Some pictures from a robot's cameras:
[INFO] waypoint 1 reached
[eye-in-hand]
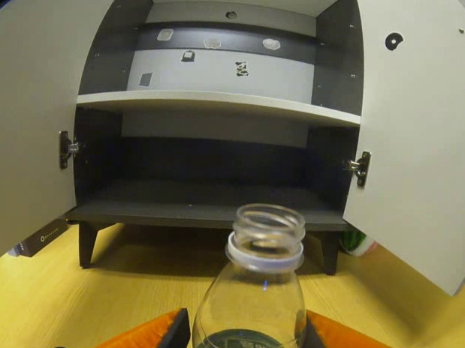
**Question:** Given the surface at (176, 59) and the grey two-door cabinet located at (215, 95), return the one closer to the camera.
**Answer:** The grey two-door cabinet located at (215, 95), it seems.

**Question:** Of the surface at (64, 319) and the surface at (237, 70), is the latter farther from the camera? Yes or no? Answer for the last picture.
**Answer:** Yes

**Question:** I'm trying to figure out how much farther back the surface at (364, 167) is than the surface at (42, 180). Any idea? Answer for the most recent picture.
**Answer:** By about 3.8in.

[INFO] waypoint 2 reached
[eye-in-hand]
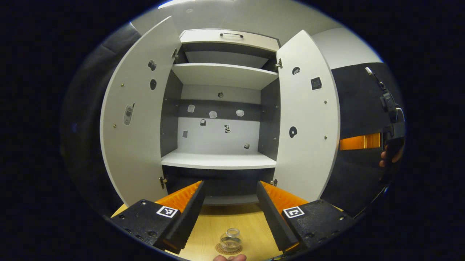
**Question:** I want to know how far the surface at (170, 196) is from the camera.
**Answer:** Estimated at 3.5in.

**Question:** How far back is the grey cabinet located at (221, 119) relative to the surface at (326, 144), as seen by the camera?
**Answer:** Just about 17.9in.

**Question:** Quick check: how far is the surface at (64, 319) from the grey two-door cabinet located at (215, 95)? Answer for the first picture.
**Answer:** It comes to 16.4in.

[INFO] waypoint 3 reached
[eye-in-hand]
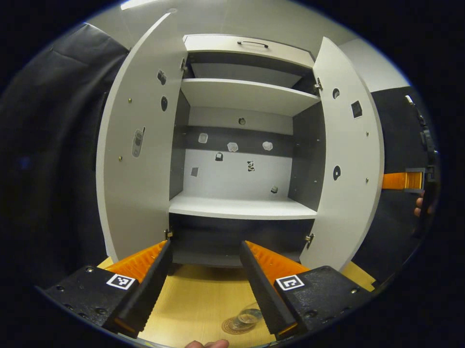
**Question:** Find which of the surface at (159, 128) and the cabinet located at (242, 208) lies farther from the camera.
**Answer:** The cabinet located at (242, 208) is the more distant one.

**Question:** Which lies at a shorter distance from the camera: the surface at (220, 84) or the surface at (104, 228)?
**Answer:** The surface at (104, 228), by the look of it.

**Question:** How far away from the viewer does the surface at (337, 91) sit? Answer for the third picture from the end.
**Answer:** The camera is 18.0in from the surface at (337, 91).

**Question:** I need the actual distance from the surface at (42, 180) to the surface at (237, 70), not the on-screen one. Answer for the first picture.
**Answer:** 20.7in or so.

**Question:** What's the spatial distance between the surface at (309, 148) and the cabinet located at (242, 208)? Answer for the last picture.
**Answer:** About 14.0in.

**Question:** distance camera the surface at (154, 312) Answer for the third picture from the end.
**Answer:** Around 10.6in.

